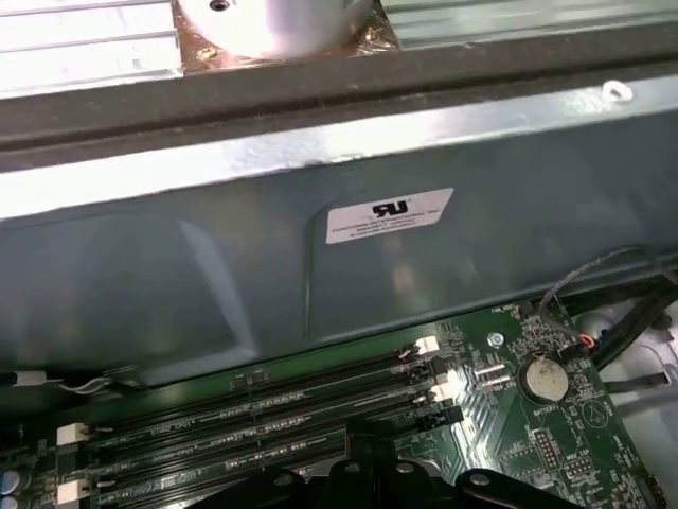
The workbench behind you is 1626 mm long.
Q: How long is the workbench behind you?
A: 1626 mm
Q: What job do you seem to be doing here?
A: I seem to be working on the inside of a computer, with my gripper near the memory slots.
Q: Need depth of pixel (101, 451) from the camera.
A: Approximately 166 millimeters
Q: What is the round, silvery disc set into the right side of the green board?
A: It is a coin cell battery in its holder on the circuit board.
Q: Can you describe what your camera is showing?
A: The inside of a metal computer case, with a grey panel bearing a white label above a green circuit board that has long slots and a round battery, and a black gripper at the bottom edge.
